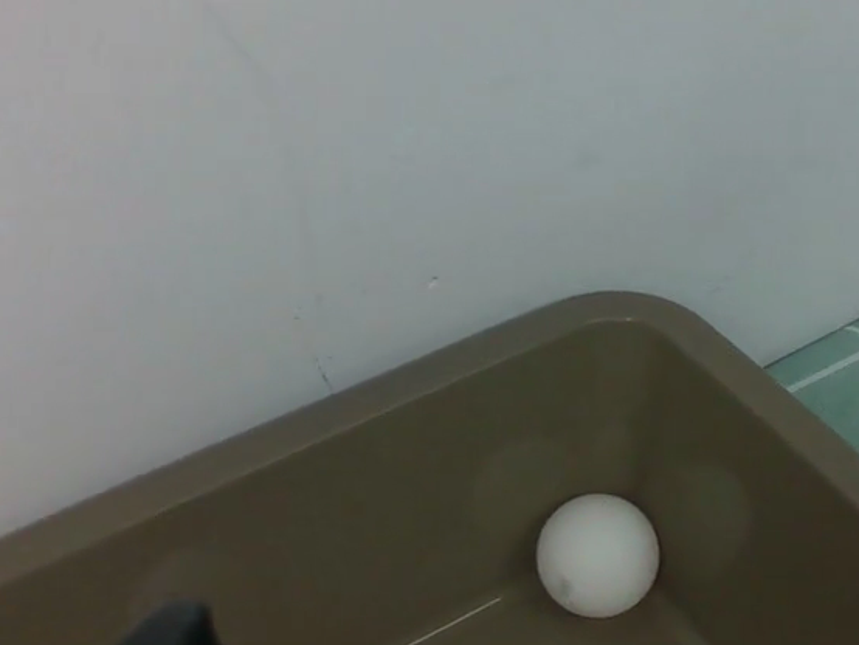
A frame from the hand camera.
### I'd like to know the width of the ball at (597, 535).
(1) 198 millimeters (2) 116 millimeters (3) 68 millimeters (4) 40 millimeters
(4) 40 millimeters

